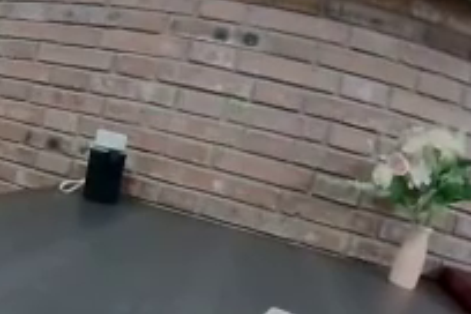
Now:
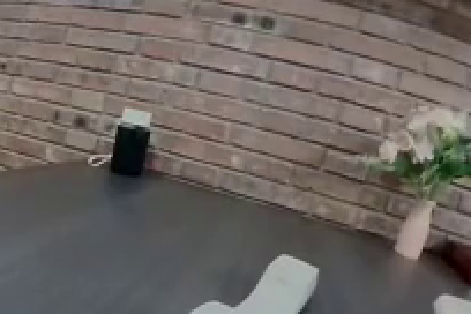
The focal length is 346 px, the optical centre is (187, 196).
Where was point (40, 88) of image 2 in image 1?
[11, 108]
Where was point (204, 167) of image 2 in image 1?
[184, 192]
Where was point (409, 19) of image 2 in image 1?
[400, 34]
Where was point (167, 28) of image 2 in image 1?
[145, 44]
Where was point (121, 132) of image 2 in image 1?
[94, 156]
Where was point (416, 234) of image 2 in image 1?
[412, 261]
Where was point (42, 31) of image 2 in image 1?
[15, 46]
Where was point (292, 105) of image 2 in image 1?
[277, 125]
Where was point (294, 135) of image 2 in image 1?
[280, 157]
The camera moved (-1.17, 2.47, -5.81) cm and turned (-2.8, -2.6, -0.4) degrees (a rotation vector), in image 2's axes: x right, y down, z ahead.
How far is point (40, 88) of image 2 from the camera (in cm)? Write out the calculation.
In image 1: (11, 108)
Lens distortion: too large to triangulate
Depth: about 99.9 cm
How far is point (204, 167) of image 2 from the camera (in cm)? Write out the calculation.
In image 1: (184, 192)
Lens distortion: small
With the camera's turn undone = (184, 192) rotated by (2.8, 2.6, 0.4) degrees = (200, 175)
Shift in y = 175 - 167 = 8 px, too small to triangulate
Depth: about 90.3 cm
